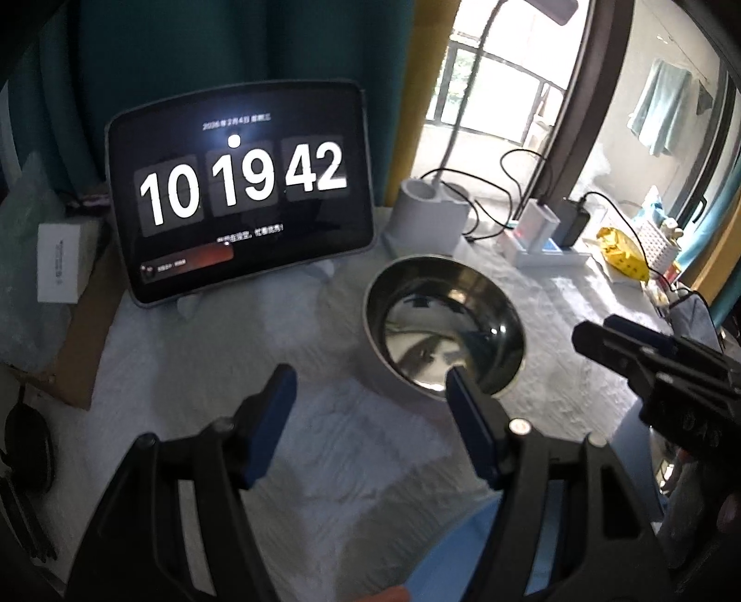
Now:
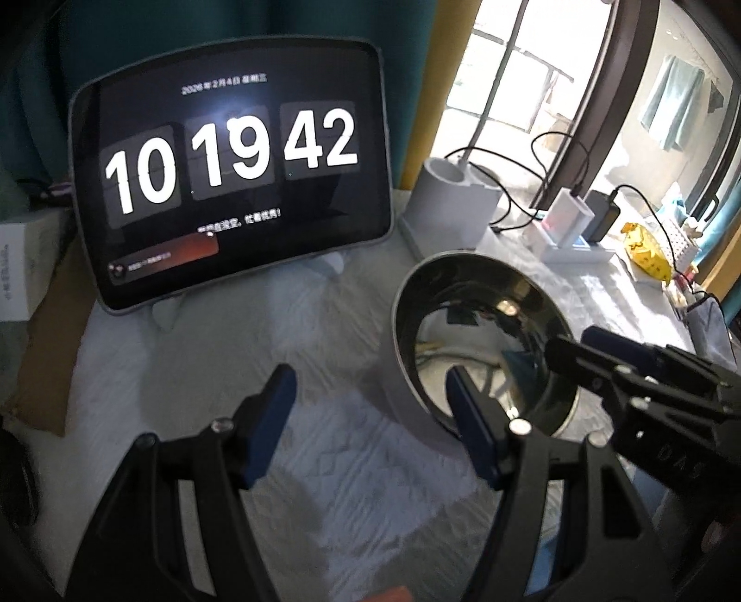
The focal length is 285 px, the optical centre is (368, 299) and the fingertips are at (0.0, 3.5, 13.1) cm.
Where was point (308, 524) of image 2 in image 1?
[300, 474]
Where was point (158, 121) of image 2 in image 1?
[184, 151]
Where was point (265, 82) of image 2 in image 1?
[269, 120]
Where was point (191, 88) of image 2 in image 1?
[211, 125]
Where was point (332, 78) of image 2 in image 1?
[324, 116]
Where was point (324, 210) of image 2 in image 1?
[318, 225]
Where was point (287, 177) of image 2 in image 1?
[288, 199]
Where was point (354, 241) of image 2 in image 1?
[342, 251]
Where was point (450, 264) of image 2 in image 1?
[415, 265]
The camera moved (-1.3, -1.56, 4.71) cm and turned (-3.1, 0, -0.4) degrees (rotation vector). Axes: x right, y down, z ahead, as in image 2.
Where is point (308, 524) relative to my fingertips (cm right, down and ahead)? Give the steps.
Match in image 1: (300, 474)
Lens distortion: too large to triangulate
Depth ≈ 11.6 cm
Right of the camera ≈ -3.2 cm
Down from the camera ≈ 12.3 cm
Offset = (right, down, depth) − fingertips = (-3.2, 12.3, 11.6) − (0.0, 3.5, 13.1) = (-3.2, 8.8, -1.5) cm
Between the fingers? no
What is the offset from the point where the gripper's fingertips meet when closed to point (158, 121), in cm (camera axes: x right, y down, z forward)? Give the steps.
Match in image 1: (184, 151)
Lens distortion: too large to triangulate
Depth ≈ 11.9 cm
Right of the camera ≈ -13.7 cm
Down from the camera ≈ -11.6 cm
Offset = (right, down, depth) − fingertips = (-13.7, -11.6, 11.9) − (0.0, 3.5, 13.1) = (-13.7, -15.1, -1.2) cm
Between the fingers? no
